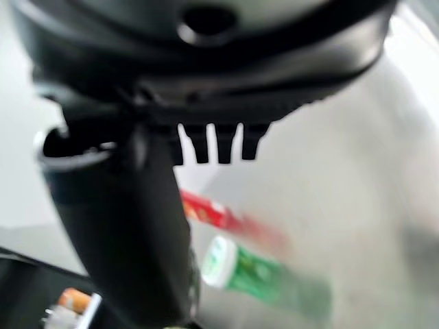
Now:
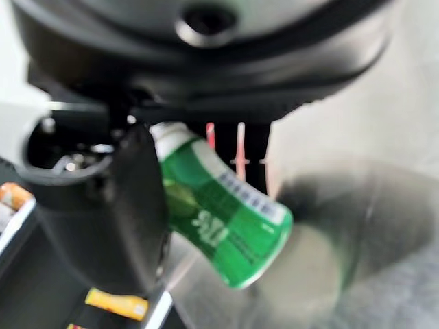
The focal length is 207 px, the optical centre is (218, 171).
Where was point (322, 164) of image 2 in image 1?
[300, 254]
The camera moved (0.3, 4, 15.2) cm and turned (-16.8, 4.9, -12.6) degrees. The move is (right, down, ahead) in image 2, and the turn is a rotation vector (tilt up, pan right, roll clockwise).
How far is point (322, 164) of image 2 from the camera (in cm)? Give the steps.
Same point in image 1: (300, 254)
Lens distortion: small
Without the rotation = (300, 254) rotated by (16.8, -4.9, 12.6) degrees = (263, 201)
Disparity in x = 263 − 322 = -59 px
Pixels from centre = 263 − 218 = 45 px
Depth = (focal length × move right − pixels from centre × move ahead) ÷ disparity = (207 × 0.3 − 45 × 15.2) ÷ (-59) = (62.1 − 684) ÷ (-59) = -621.9 ÷ (-59) = 10.5 cm
